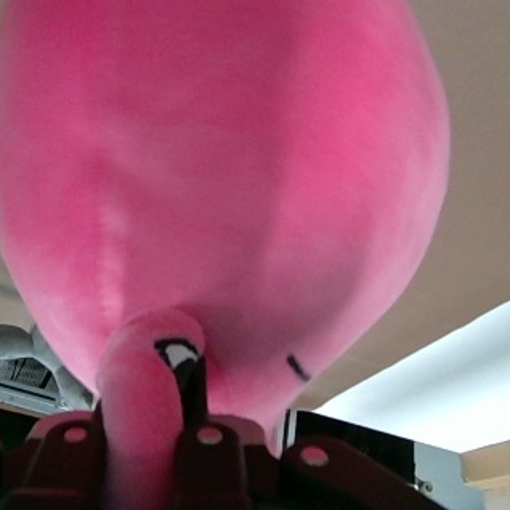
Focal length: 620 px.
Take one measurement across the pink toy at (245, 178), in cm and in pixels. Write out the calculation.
Actual span ≈ 13.4 cm
Edges: (8, 263), (445, 107)
Span in pixels = √((445 - 8)² + (263 - 107)²) = 464 px
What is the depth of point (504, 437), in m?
1.250
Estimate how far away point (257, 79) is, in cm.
15.7
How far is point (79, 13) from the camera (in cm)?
16.6
